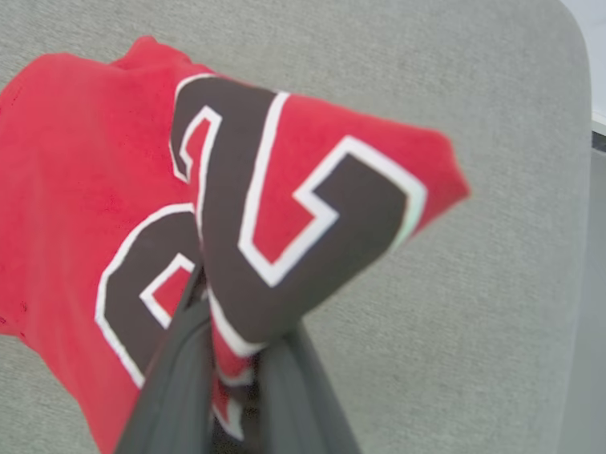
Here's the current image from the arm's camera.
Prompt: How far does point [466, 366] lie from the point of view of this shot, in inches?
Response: It's about 10.3in away.

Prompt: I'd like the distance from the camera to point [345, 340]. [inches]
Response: Maybe 9.5in.

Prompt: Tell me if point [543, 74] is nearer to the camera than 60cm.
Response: Yep.

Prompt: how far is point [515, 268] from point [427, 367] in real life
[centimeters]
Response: Around 9.1cm.

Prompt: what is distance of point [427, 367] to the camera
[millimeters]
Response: 253mm from the camera.

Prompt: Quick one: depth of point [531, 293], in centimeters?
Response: I'd estimate 28.6cm.

